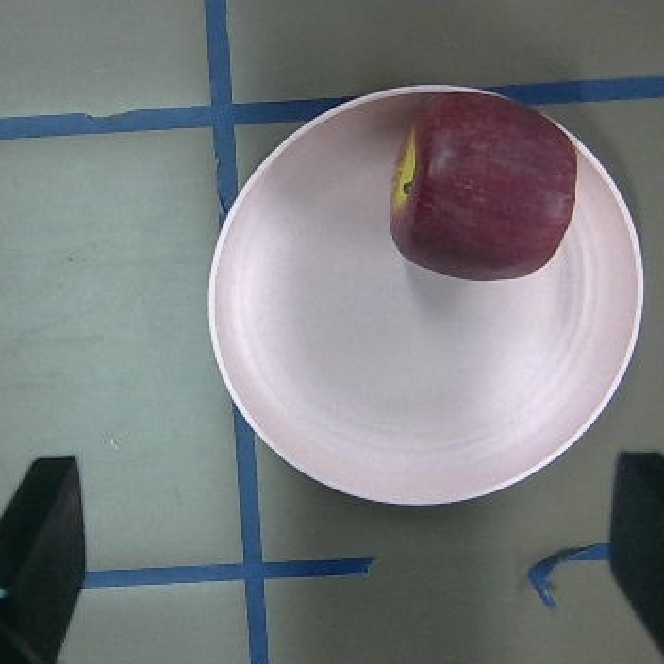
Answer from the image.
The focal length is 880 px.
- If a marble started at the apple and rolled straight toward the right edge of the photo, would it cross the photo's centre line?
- no
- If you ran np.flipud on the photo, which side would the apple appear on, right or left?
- right
